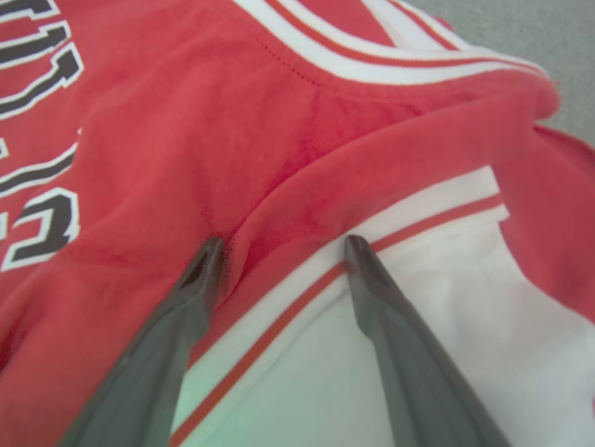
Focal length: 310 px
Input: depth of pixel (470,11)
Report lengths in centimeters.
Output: It's roughly 14.0 cm from the lens.
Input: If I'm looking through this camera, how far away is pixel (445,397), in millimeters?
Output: It's roughly 59 mm from the lens.
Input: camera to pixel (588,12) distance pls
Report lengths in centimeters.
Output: I'd say 14.9 cm.
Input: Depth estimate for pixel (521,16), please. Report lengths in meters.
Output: 0.142 m, roughly.
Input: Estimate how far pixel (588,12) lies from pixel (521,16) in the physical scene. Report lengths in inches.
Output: It's about 1.6 in.
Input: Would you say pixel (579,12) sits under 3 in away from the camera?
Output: No.
